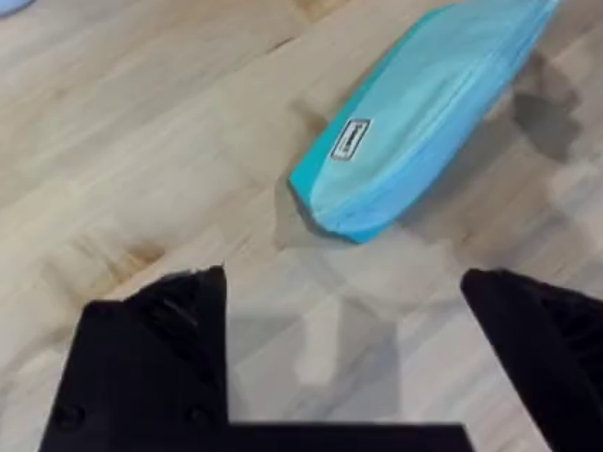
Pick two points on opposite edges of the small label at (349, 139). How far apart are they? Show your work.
True span: about 3.2 cm
Edges: (338, 161), (361, 118)
Span in the image = sqrt((361 - 338)^2 + (161 - 118)^2) = 49 px
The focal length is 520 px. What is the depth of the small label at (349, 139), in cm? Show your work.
Depth = focal length * true span / span in the image = 520 * 3.2 / 49 = 34.0 cm
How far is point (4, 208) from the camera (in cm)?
36.2
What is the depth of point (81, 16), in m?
0.40
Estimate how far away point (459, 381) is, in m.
0.37
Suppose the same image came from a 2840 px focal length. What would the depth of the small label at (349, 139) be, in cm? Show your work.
Depth = focal length * true span / span in the image = 2840 * 3.2 / 49 = 185.5 cm
